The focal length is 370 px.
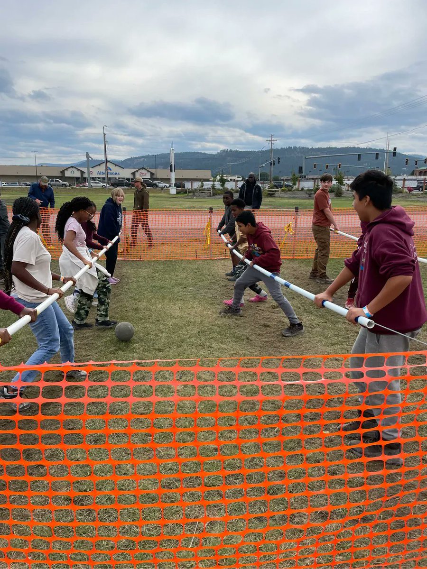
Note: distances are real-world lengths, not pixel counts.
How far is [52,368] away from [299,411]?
5.39 feet

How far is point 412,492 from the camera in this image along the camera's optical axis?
2.77 metres

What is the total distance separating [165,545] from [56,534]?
2.42 feet

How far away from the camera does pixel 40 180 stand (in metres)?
10.9

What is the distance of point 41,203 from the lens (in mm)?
11352

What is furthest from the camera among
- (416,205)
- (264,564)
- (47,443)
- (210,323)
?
(416,205)

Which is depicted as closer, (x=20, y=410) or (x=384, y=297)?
(x=384, y=297)

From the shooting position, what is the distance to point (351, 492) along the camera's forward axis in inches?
108

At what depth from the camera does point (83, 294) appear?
5570 millimetres

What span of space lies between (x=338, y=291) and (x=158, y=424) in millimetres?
5387

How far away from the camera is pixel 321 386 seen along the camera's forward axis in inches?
167

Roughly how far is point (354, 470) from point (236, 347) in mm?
2380

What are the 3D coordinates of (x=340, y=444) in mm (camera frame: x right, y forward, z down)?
(1120, 3229, 1407)

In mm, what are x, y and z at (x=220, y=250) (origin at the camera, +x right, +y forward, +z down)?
(239, 11938, -1102)

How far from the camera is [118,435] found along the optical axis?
11.0 ft

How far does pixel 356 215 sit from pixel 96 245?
19238 mm

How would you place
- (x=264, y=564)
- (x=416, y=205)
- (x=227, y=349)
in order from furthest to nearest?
(x=416, y=205) → (x=227, y=349) → (x=264, y=564)

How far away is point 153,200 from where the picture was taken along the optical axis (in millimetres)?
38594

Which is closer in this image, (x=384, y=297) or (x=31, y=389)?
(x=384, y=297)

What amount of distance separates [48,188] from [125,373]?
913 cm

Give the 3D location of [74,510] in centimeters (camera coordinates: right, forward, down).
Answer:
(-97, 257, 159)

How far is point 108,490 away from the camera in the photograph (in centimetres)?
277

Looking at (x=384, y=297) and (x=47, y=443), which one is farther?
(x=47, y=443)
